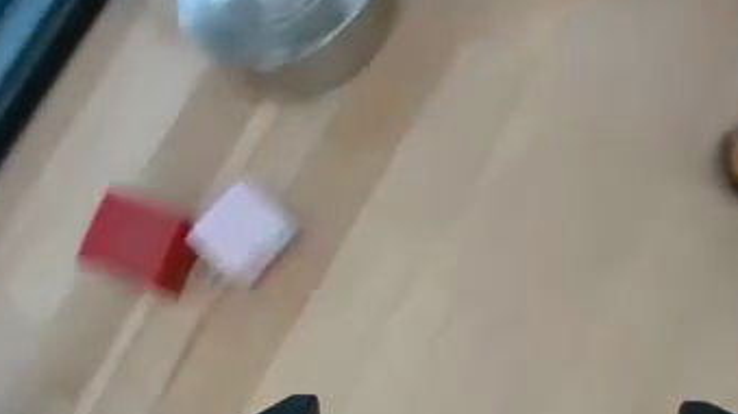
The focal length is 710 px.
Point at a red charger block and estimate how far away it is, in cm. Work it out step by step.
Position in the image: (133, 247)
Edge pixels: (90, 224), (193, 259)
Apparent size = sqrt((193 - 90)^2 + (259 - 224)^2) = 109 px
Physical size ≈ 6.1 cm
Distance from the camera = focal length * physical size / apparent size = 710 * 6.1 / 109 = 39.7 cm
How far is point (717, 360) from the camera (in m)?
0.332
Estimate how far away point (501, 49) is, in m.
0.396
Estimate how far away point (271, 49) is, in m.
0.387
